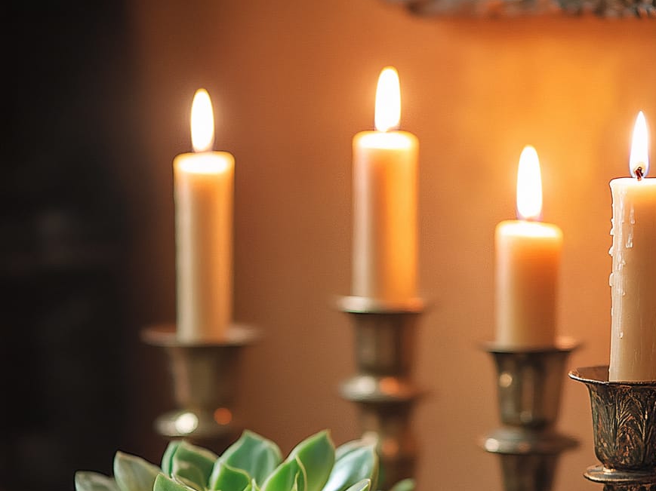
3D dist the spot at pixel (577, 52) to the cream pillar candle at (639, 269): 22.3 centimeters
3D dist the spot at pixel (343, 73) to the spot at pixel (645, 5): 18.6 centimeters
the cream pillar candle at (639, 269) range from camera: 82.3 centimeters
the spot at pixel (577, 52) observed depth: 100.9 centimeters
